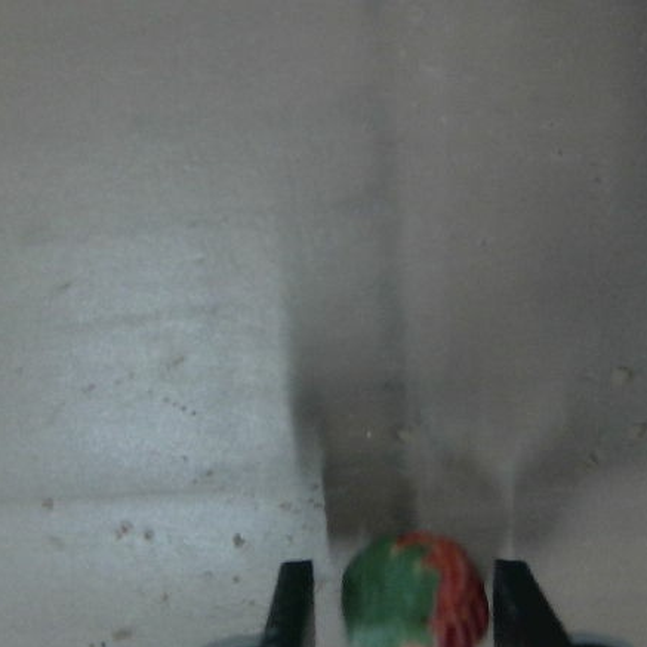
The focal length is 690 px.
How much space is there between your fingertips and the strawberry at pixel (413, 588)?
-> 2.0 cm
